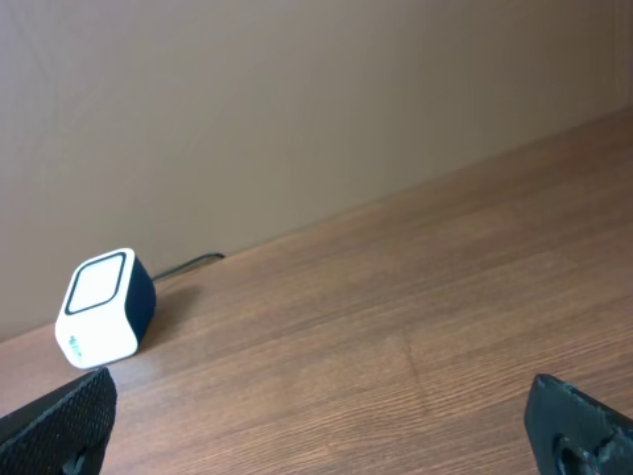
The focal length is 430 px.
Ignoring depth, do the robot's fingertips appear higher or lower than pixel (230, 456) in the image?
higher
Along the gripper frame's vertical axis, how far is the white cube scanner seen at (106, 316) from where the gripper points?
20.3 cm down
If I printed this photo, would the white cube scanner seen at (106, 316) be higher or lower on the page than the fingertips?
higher
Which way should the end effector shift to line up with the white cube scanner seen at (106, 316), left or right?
left
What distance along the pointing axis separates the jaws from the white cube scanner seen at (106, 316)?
31.5 cm
